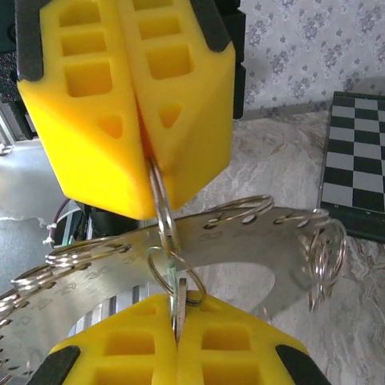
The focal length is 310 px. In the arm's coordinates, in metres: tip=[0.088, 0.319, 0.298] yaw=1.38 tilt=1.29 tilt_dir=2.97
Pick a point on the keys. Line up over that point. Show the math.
Keys: at (178, 295)
Spot straight below the gripper: (177, 311)
Gap right in the picture ≈ 0.001 m
Gap up in the picture ≈ -0.005 m, after correcting for the viewing angle (in raw pixels, the point is above the landing spot)
Picture right, in the arm's axes = (cos(yaw), sin(yaw)) = (cos(1.38), sin(1.38)) = (0.190, 0.982)
Picture up, in the arm's axes = (-sin(yaw), cos(yaw)) = (-0.982, 0.190)
Move = gap right * picture right + gap up * picture up = 0.001 * (0.190, 0.982) + (-0.005) * (-0.982, 0.190) = (0.005, 0.000) m
New position = tip + move = (0.088, 0.319) + (0.005, 0.000) = (0.093, 0.319) m
Distance to move = sqrt(0.005^2 + 0.000^2) = 0.005 m
Already lined up (within 0.02 m)? 0.005 < 0.02, so yes
